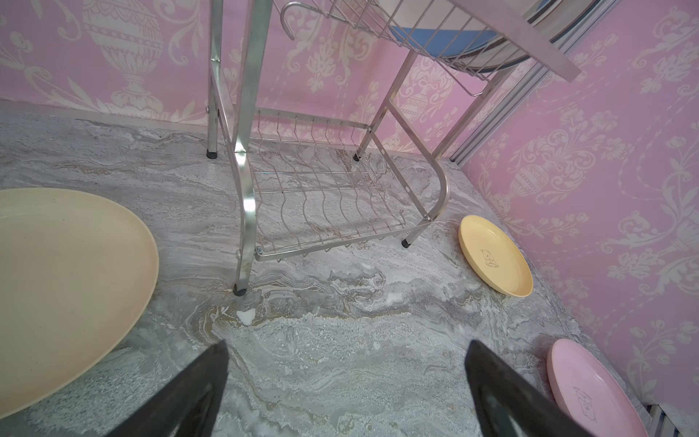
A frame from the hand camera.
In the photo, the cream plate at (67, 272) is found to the left of the gripper.
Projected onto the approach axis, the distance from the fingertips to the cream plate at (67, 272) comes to 13.5 cm.
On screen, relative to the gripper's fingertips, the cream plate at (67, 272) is higher.
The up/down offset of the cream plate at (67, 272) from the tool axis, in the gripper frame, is 6.9 cm down.
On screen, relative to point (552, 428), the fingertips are higher.
